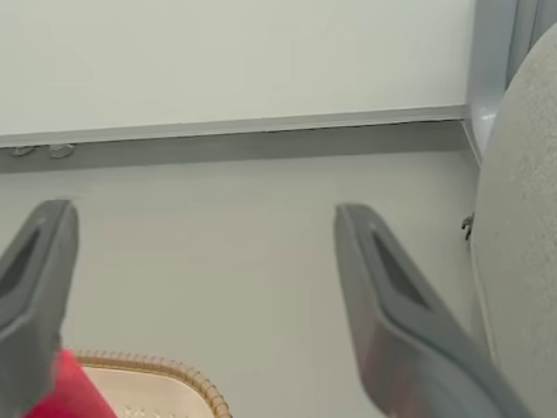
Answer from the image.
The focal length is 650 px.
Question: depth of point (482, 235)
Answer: 0.536 meters

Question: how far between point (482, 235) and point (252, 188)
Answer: 0.381 meters

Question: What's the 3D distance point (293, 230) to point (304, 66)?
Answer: 0.200 meters

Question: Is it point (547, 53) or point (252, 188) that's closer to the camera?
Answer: point (547, 53)

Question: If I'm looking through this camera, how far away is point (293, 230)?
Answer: 0.795 meters

